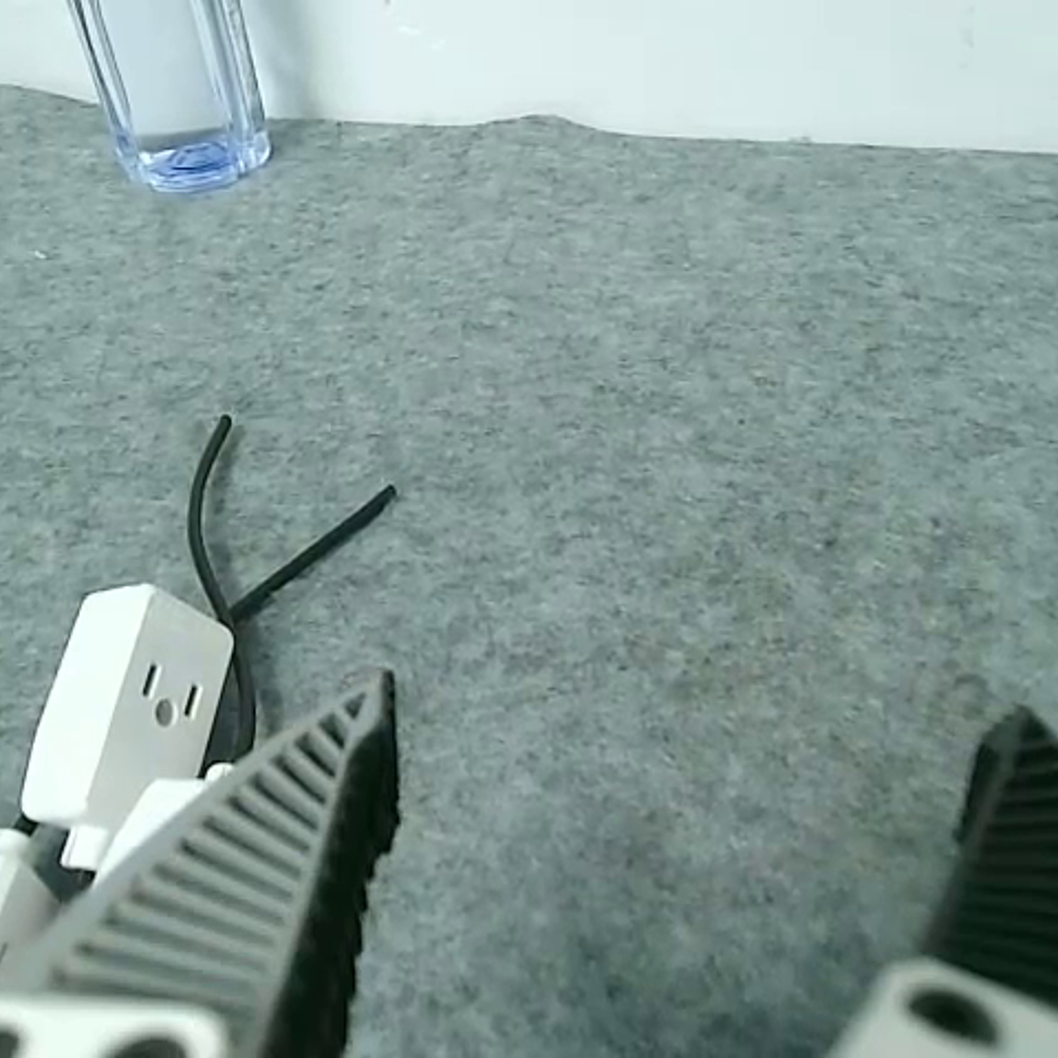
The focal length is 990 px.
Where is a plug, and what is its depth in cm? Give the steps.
Location: (133, 704)
Edges: (78, 868), (169, 596)
Span in pixels = √((169 - 78)² + (868 - 596)²) = 287 px
Physical span ≈ 5.6 cm
Depth = focal length · physical span / span in pixels = 990 · 5.6 / 287 = 19.3 cm
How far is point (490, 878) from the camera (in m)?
0.207
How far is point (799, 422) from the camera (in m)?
0.299
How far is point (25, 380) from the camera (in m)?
0.326
